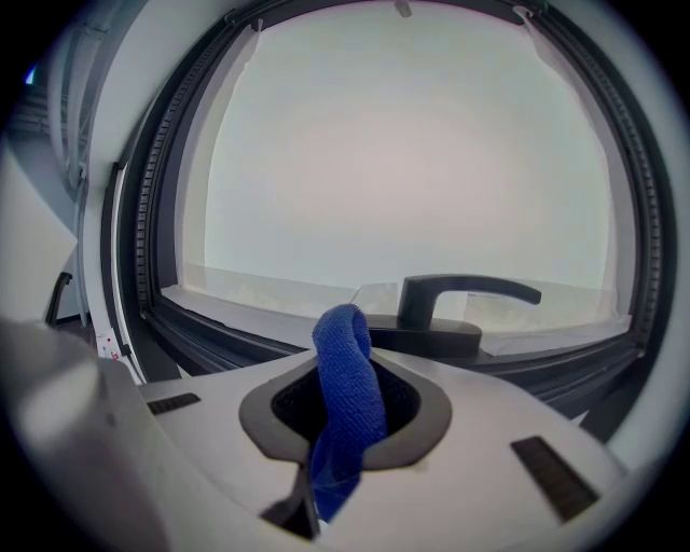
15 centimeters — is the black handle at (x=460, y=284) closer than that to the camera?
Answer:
Yep
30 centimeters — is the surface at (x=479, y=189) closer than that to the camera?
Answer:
Yep
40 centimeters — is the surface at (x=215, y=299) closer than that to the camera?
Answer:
Yep
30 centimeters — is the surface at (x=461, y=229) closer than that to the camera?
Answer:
Yep
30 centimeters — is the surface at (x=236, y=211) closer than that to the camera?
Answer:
Yep
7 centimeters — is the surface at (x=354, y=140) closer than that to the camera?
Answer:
Nope
